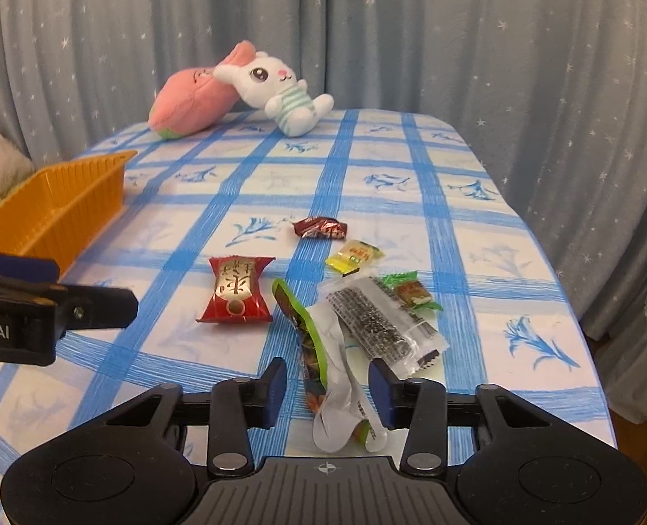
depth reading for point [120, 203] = 36.4 centimeters
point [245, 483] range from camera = 4.8 centimeters
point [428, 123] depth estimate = 61.7 centimeters
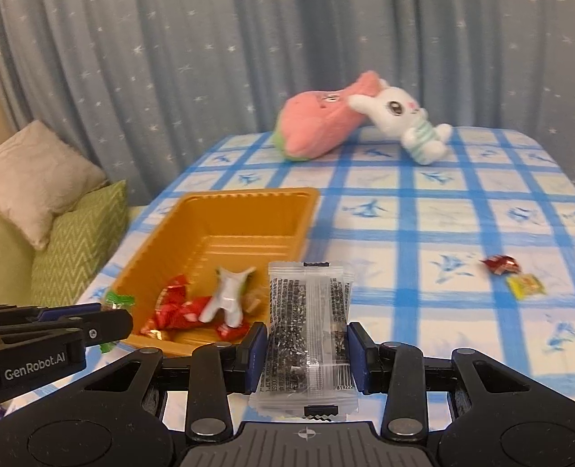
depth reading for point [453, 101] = 70.6 centimeters
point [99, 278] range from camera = 47.8 centimeters
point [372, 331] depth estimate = 32.3 centimeters
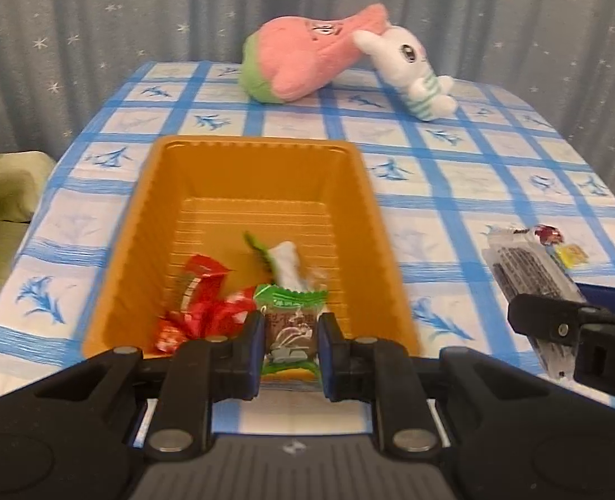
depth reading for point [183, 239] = 40.0 centimeters
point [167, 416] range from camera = 6.8 centimeters
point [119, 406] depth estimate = 7.5 centimeters
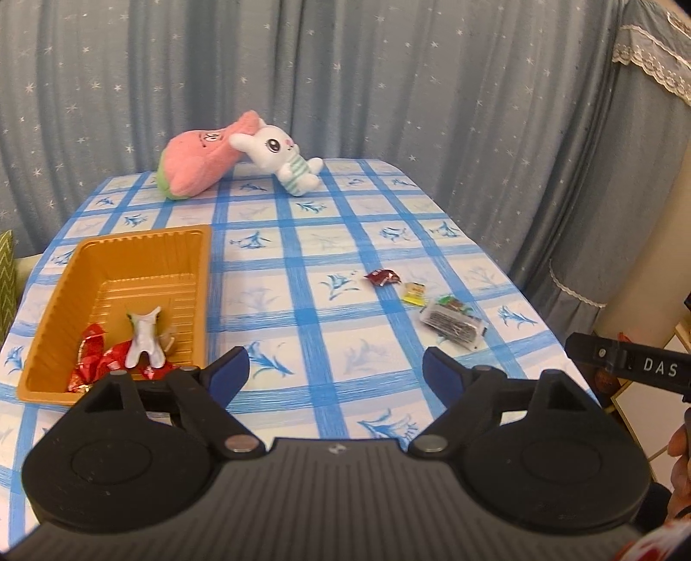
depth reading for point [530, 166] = 102.1 centimeters
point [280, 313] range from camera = 39.7 centimeters
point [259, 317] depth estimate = 38.9 centimeters
